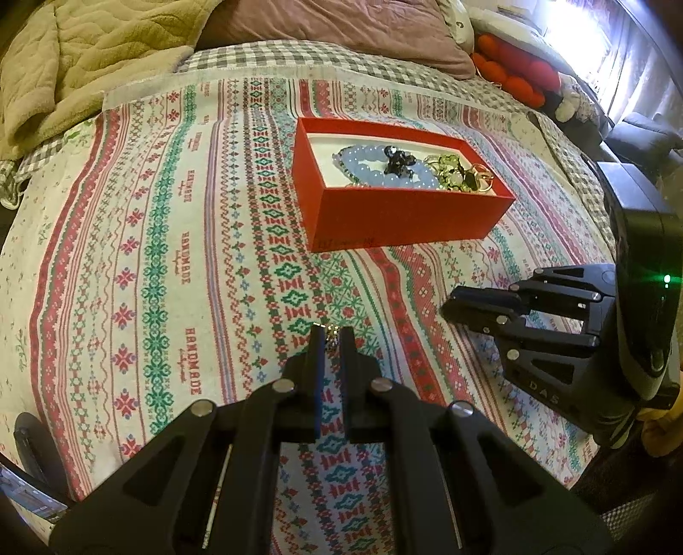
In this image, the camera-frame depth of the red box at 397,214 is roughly 17 cm.
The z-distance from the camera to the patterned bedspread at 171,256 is 16 cm.
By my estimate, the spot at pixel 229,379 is 13 cm from the camera.
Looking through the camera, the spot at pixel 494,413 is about 14 cm away.
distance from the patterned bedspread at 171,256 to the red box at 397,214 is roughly 16 cm
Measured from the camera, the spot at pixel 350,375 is 8 cm away.
